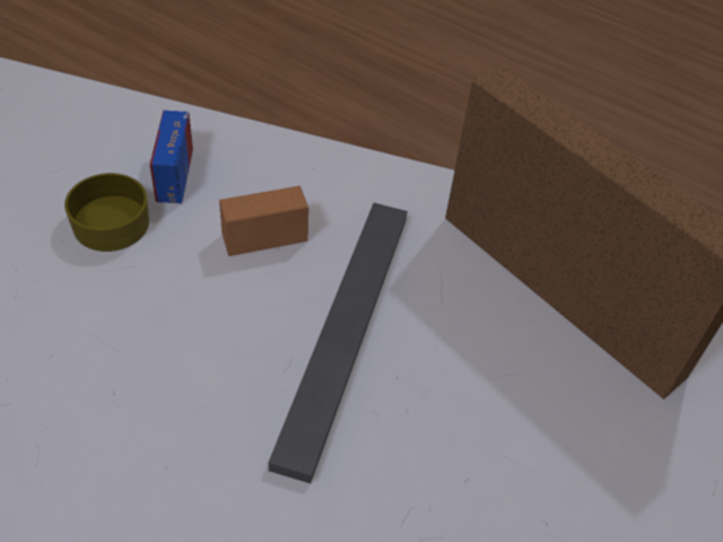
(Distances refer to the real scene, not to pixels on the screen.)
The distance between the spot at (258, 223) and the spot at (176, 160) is 7 centimetres.
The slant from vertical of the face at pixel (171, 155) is 90 degrees.
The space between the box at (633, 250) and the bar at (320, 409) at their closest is 3 centimetres.
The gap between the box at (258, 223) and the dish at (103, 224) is 5 centimetres.
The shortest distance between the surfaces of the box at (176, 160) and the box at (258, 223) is 4 centimetres.
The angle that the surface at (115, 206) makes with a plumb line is 90 degrees.
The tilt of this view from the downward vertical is 40 degrees.
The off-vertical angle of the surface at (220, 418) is 90 degrees.
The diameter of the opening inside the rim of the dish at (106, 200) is 5 centimetres.
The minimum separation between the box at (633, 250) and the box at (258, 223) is 10 centimetres.
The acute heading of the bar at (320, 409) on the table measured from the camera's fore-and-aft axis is 12 degrees.
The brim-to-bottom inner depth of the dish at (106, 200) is 2 centimetres.
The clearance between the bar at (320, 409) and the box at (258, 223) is 3 centimetres.
